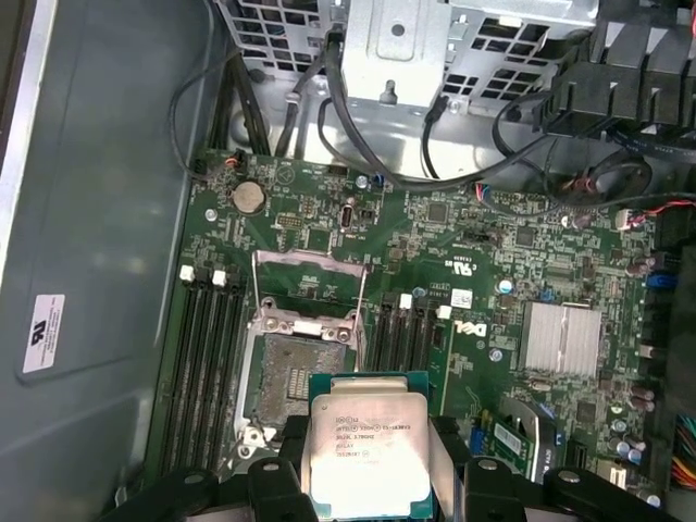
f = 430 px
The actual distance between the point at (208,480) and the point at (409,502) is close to 8 cm.
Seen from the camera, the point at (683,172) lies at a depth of 27 cm.
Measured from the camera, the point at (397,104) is 21 cm away.
